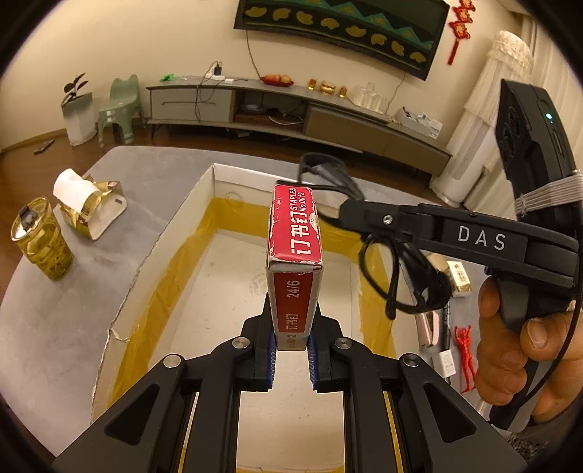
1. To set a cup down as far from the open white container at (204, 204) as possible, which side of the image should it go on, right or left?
right
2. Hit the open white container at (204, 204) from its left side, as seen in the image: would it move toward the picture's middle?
yes
